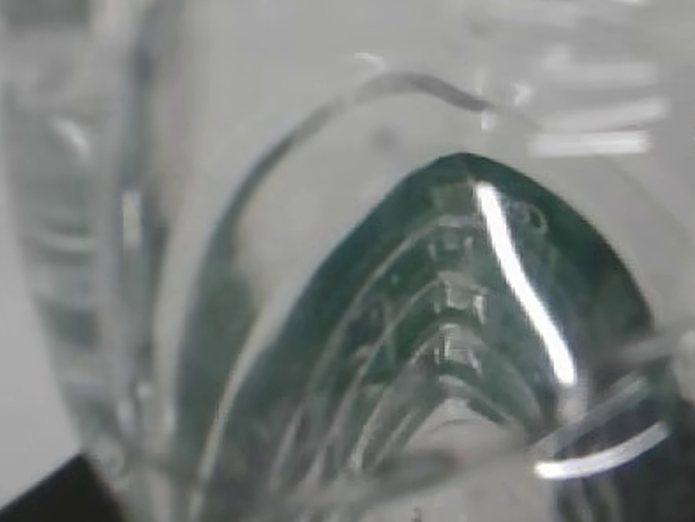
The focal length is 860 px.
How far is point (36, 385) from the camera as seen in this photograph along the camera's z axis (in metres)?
0.323

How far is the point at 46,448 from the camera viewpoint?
34.1cm

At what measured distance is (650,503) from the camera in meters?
0.087

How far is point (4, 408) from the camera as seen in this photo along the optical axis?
1.025ft
